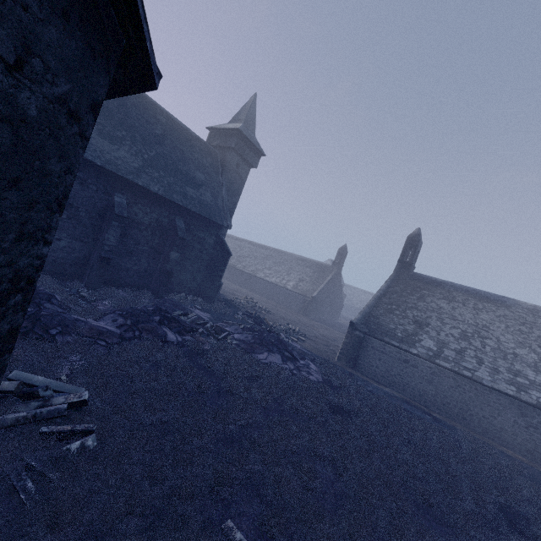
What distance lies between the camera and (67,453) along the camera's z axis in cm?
506

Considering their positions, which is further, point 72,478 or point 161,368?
point 161,368

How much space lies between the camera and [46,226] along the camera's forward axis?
12.9ft

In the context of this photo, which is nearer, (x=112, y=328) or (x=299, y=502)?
(x=299, y=502)

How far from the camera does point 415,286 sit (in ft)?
76.4

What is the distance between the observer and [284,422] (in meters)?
8.61

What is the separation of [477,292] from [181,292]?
2395cm

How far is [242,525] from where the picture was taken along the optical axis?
522 cm

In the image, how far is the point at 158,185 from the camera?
17.8 metres

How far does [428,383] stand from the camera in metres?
17.4

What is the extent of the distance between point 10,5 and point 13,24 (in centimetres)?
13

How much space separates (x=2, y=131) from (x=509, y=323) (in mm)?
26020

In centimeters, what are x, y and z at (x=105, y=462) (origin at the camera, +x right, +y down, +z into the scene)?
(-313, 364, 512)

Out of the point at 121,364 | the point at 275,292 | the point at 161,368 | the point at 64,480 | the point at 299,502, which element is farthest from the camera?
the point at 275,292

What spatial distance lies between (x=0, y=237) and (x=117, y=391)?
228 inches

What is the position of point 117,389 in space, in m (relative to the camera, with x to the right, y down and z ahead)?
(-4.21, 3.28, 7.46)

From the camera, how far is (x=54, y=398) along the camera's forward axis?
5922mm

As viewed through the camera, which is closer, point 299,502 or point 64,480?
point 64,480

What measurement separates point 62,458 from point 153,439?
162 centimetres

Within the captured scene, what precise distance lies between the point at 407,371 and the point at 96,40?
21065 millimetres

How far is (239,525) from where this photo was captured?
520cm

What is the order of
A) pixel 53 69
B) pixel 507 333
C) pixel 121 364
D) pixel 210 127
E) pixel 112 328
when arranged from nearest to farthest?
1. pixel 53 69
2. pixel 121 364
3. pixel 112 328
4. pixel 507 333
5. pixel 210 127

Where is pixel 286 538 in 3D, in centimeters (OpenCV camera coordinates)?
(31, 499, 504)
